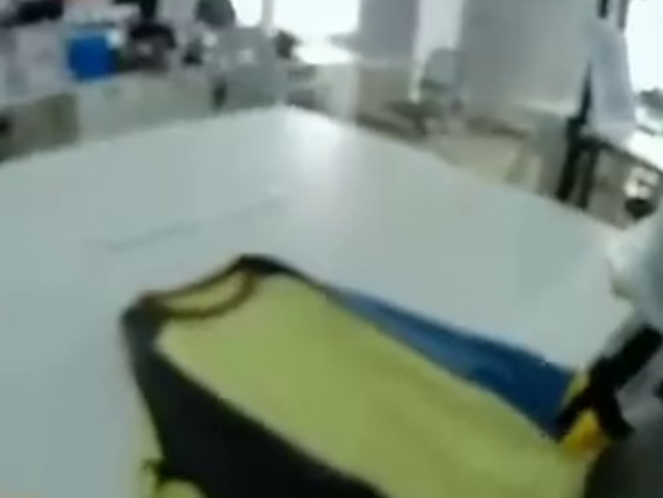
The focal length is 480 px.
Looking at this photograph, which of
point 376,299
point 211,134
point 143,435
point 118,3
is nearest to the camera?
point 143,435

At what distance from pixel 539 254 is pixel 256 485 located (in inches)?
20.95

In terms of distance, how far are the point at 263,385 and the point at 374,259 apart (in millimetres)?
263

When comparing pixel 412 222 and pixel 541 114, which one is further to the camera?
pixel 541 114

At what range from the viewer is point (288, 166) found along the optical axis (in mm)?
905

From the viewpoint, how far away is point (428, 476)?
1.010 feet

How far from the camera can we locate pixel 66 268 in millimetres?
534

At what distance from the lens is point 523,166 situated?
2394 mm

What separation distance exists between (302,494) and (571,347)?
1.093 feet

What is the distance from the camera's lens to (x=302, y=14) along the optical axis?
17.984 feet

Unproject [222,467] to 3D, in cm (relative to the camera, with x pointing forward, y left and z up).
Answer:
(30.2, 7.5, -14.9)

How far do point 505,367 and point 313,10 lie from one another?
5.820m

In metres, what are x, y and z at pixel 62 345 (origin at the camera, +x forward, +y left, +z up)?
(0.406, 0.259, -0.086)

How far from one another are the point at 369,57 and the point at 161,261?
15.057 feet

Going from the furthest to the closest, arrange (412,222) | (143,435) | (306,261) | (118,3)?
1. (118,3)
2. (412,222)
3. (306,261)
4. (143,435)

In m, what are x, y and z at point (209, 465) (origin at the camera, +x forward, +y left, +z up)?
(0.302, 0.085, -0.148)

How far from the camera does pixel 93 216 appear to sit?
670 mm

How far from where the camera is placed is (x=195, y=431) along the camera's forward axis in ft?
1.078

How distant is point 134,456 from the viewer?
306 mm

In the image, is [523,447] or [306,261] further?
[306,261]

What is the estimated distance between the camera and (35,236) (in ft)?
1.984

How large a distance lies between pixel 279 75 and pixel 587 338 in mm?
2262

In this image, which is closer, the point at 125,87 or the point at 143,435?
the point at 143,435
